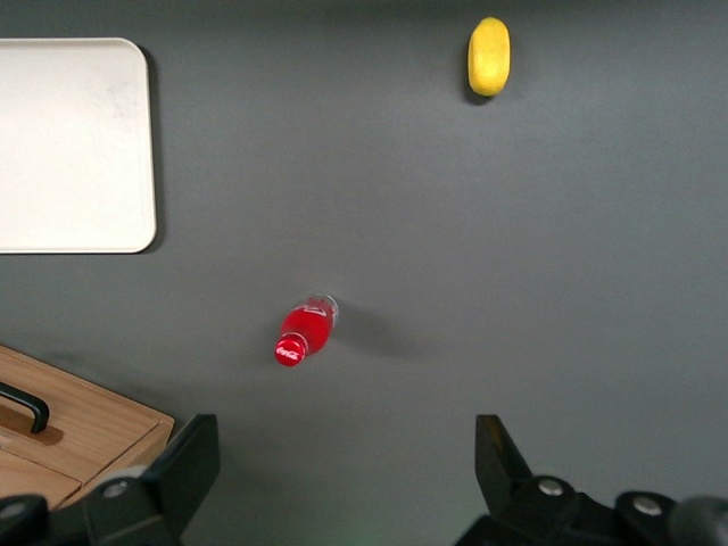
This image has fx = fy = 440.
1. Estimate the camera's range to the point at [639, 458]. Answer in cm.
~61.5 cm.
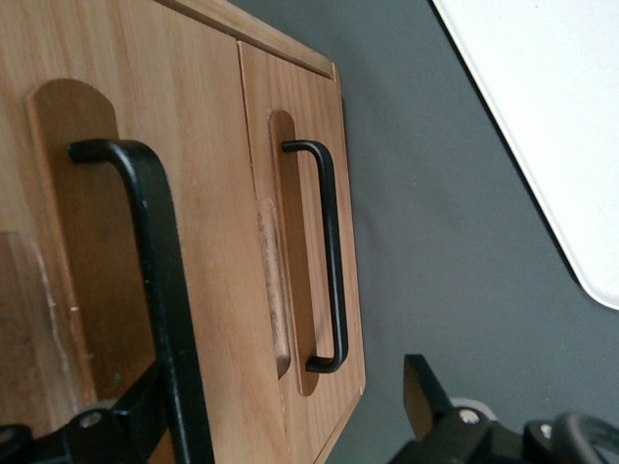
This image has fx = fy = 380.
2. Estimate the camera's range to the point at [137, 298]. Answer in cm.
~14.6 cm.
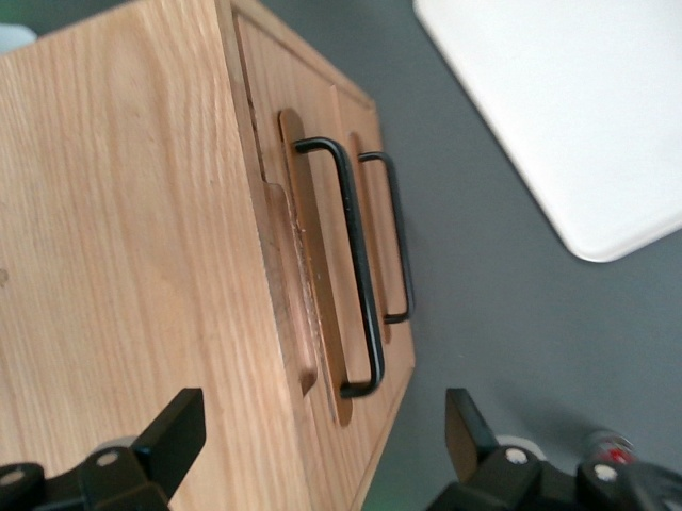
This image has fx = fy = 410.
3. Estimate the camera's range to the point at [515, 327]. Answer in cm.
~50.3 cm.
